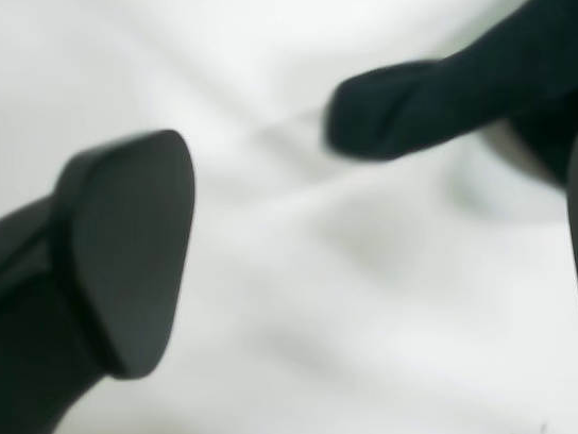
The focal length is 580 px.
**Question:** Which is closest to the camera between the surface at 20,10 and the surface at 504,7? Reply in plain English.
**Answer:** The surface at 504,7 is closest.

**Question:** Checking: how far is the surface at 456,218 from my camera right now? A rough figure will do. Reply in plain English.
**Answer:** Looks like 7 inches.

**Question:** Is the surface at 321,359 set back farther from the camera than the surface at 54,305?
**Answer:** Yep

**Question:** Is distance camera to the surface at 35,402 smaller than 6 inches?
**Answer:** Yep

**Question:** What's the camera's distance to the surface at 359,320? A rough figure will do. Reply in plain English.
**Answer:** Estimated at 8 inches.

